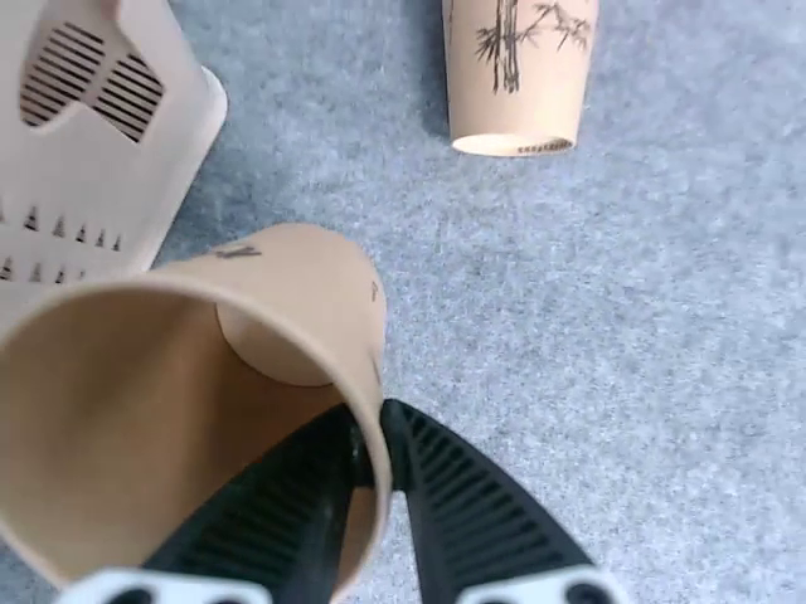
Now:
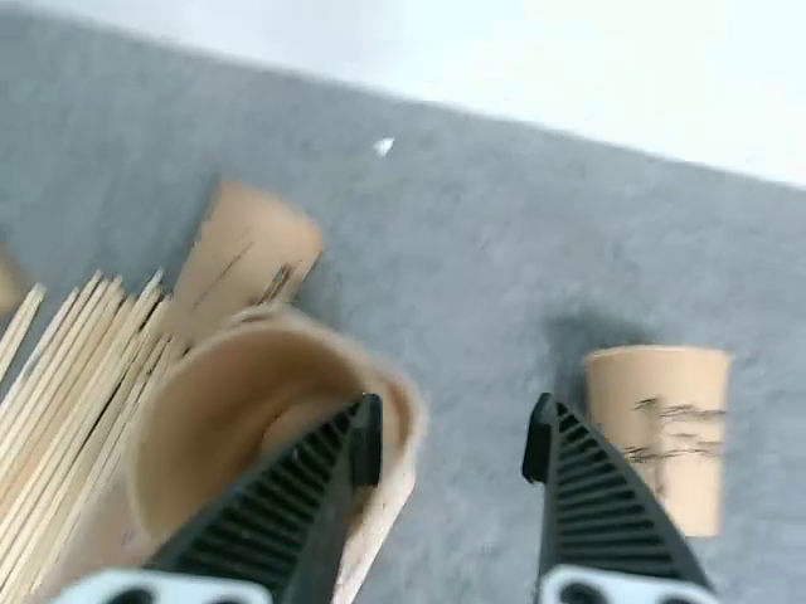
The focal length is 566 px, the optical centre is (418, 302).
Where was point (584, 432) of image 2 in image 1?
on the gripper
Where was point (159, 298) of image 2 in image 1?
out of view
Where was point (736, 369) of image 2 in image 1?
out of view
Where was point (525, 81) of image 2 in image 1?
out of view
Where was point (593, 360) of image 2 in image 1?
out of view
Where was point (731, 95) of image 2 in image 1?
out of view
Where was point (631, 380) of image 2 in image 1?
out of view
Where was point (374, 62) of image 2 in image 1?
out of view
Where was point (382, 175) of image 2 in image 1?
out of view
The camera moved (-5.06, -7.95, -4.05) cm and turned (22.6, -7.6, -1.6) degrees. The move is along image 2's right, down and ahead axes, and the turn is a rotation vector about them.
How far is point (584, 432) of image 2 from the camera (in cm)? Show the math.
Same point in image 1: it moves with the camera, so can't triangulate
Depth ≈ 11.2 cm
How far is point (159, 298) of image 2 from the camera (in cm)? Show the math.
Same point in image 1: out of view, so can't triangulate
Depth ≈ 35.8 cm
